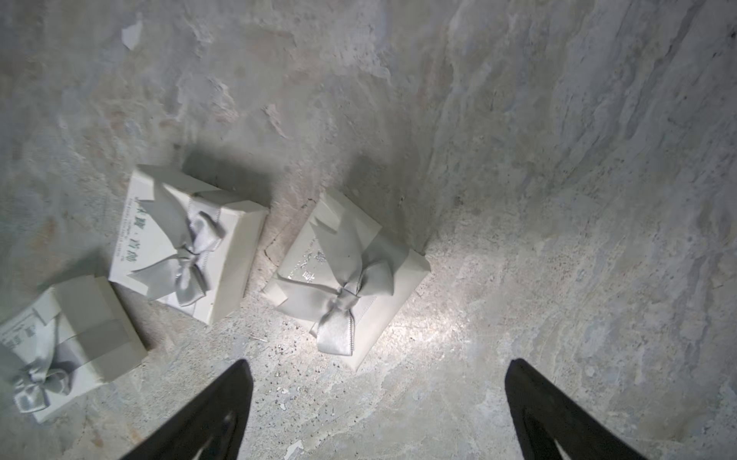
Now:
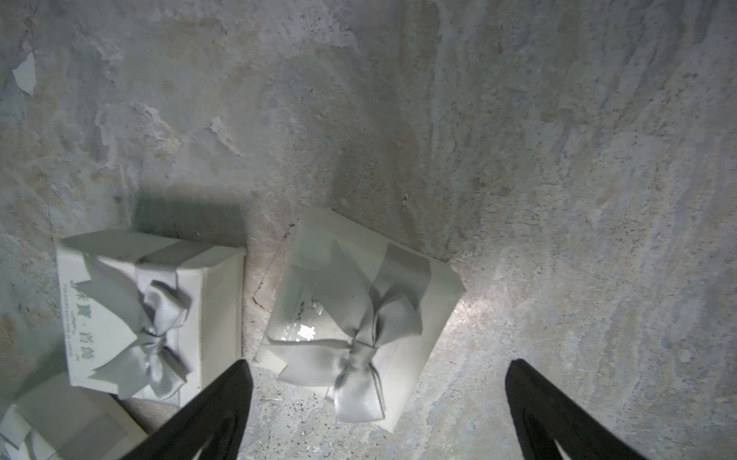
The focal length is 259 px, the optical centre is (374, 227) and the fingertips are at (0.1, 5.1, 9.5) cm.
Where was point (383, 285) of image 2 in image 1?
[372, 253]
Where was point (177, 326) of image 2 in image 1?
[210, 250]
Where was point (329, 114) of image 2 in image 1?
[358, 122]
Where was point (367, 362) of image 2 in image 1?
[348, 308]
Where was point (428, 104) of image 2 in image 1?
[433, 133]
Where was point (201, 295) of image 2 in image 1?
[234, 232]
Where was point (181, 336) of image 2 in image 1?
[210, 259]
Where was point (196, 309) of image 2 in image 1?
[228, 241]
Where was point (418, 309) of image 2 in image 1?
[394, 277]
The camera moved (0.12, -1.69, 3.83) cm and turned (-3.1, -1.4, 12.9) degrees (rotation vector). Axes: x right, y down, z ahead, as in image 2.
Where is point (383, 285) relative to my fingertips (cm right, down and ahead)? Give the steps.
Same point in image 1: (372, 253)
Lens distortion: small
Without the rotation = (372, 253) rotated by (3.1, 1.4, -12.9) degrees = (383, 238)
Parallax in y = 238 - 285 = -47 px
Pixels from centre = 238 - 227 = 11 px
Depth = (focal length * move down - pixels from centre * move ahead) / parallax = (259 * (-1.69) - 11 * 3.83) / (-47) = (-437.71 - 42.13) / (-47) = -479.84 / (-47) = 10.2 cm
Right of the camera ~ 0.3 cm
Down from the camera ~ 2.1 cm
From the fingertips = (right, down, depth) - fingertips = (0.3, 2.1, 10.2) - (0.1, 5.1, 9.5) = (0.2, -3.0, 0.7) cm
Between the fingers? no
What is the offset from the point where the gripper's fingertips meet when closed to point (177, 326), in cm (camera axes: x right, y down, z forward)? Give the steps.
Same point in image 1: (210, 250)
Lens distortion: small, but non-square pixels can throw off triangulation
Estimated depth ~ 11.8 cm
Right of the camera ~ -9.0 cm
Down from the camera ~ 4.2 cm
From the fingertips = (right, down, depth) - fingertips = (-9.0, 4.2, 11.8) - (0.1, 5.1, 9.5) = (-9.1, -0.9, 2.3) cm
Between the fingers? no
